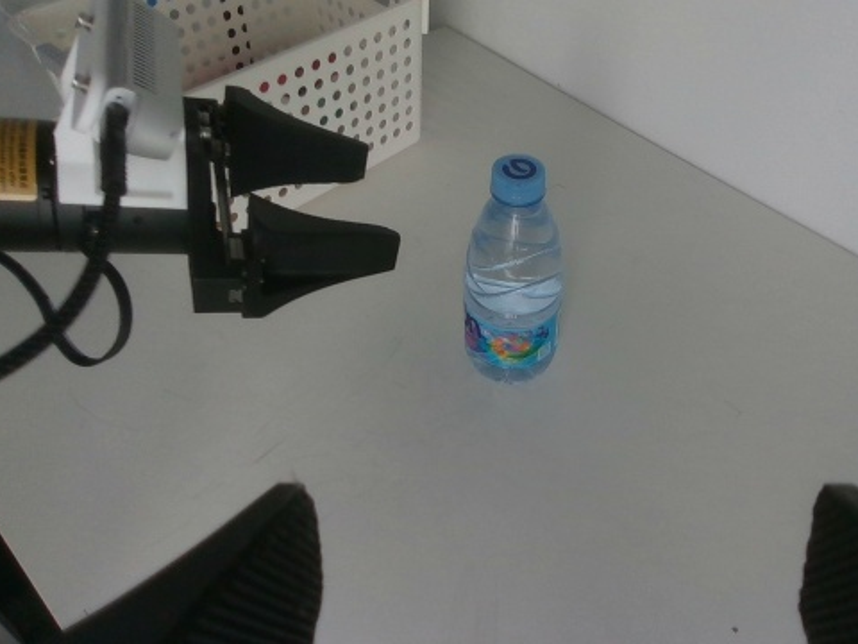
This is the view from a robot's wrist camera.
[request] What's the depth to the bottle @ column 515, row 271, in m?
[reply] Approximately 0.470 m.
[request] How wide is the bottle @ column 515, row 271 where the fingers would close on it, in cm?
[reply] Roughly 6.0 cm.
